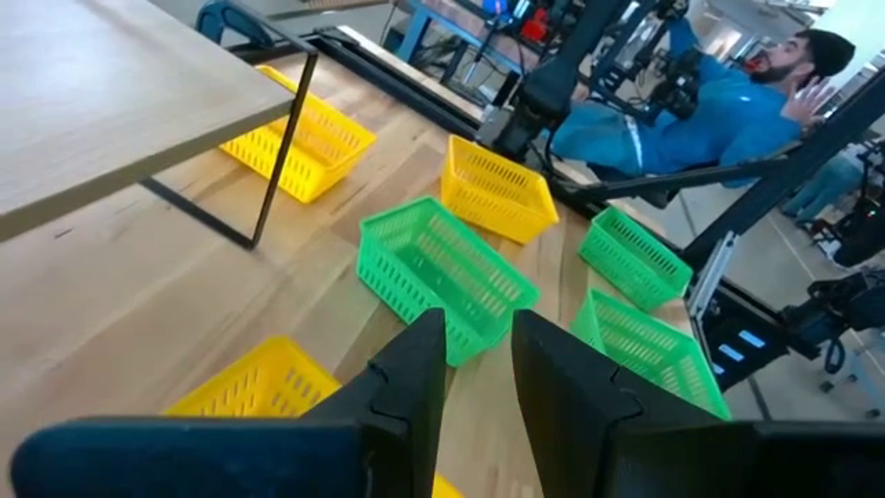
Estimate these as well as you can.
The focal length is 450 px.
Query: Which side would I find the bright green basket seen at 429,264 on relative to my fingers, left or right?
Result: Left
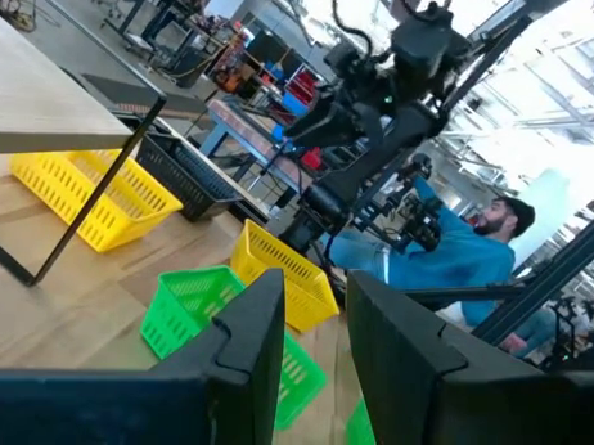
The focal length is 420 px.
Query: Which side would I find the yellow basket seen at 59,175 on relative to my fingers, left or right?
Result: Left
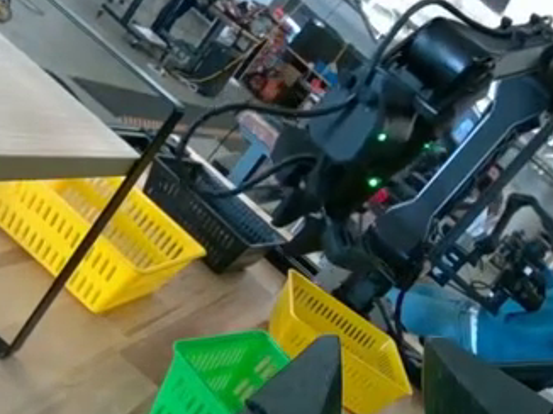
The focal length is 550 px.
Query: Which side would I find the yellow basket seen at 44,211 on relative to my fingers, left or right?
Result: Left
